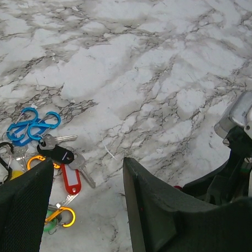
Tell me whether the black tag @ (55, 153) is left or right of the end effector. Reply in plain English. The lateral correction needed for the black tag @ (55, 153) is to the left.
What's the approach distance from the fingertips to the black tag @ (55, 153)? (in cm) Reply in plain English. Moving straight along its axis, the tool tip reaches the level of the black tag @ (55, 153) after 7.6 centimetres.
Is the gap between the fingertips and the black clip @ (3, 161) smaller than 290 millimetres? yes
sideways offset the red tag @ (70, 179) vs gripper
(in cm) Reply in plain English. Laterally, the red tag @ (70, 179) lies away from the gripper tips by 2.8 centimetres left.
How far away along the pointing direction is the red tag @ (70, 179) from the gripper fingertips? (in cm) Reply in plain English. Projected onto the approach axis, the distance from the fingertips to the red tag @ (70, 179) comes to 5.0 centimetres.
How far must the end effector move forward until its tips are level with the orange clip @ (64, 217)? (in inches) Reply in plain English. In the gripper's forward direction, the gap from the tips to the orange clip @ (64, 217) measures 0.4 inches.
